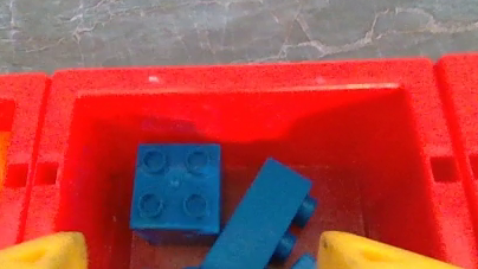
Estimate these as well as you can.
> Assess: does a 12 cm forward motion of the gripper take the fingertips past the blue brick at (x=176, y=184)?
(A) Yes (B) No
A
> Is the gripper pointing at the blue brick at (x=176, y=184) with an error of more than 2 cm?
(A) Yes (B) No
A
